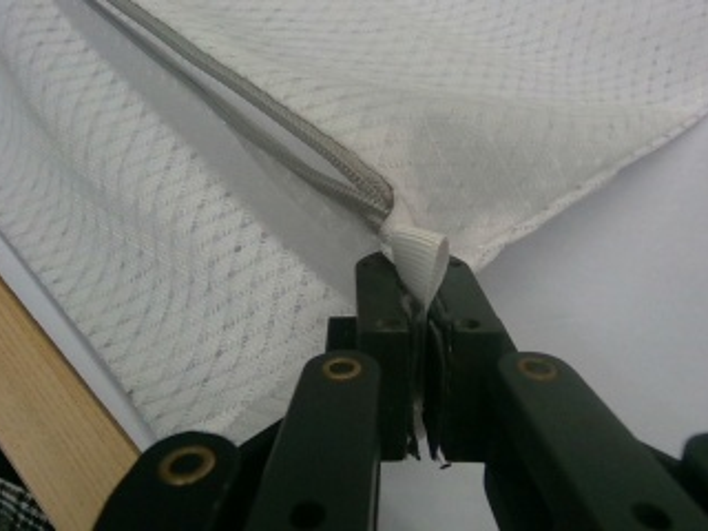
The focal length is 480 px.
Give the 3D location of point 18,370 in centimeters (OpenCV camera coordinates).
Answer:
(-10.4, 3.3, 15.1)

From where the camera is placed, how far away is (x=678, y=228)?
173 millimetres

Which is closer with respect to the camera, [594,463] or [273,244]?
[594,463]

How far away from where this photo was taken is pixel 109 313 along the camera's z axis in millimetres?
146

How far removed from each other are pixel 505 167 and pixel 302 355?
0.292ft

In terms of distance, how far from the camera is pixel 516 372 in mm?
67

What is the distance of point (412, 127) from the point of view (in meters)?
0.15

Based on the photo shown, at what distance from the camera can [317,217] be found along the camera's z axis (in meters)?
0.15

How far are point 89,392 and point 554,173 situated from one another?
159mm

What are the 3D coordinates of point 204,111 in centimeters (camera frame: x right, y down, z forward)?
(-5.2, -5.4, 17.0)

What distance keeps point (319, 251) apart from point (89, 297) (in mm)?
73

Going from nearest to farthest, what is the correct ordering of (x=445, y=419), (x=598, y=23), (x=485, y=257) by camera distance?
(x=445, y=419) → (x=485, y=257) → (x=598, y=23)

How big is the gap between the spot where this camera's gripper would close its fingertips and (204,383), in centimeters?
6.0

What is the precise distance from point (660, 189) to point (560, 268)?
5.5cm

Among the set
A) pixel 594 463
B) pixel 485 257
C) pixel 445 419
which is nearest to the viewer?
pixel 594 463

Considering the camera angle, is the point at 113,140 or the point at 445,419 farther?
the point at 113,140

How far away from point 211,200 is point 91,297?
0.154ft

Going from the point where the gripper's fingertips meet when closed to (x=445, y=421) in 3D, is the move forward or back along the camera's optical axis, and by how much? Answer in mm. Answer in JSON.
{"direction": "back", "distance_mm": 36}

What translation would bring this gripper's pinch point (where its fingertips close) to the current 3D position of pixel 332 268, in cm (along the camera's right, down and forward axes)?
(-1.8, -0.5, 3.2)

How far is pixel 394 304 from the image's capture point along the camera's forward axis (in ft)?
0.28

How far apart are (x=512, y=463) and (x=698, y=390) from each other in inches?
4.84

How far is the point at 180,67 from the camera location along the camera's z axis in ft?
0.56

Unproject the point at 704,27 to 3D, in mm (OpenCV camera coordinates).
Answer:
(153, -104, 204)

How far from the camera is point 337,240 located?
5.90 inches

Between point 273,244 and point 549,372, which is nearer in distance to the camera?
point 549,372

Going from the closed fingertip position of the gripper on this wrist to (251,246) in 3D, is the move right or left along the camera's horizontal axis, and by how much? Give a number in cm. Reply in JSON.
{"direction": "left", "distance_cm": 4.3}

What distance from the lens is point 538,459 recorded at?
0.05 meters
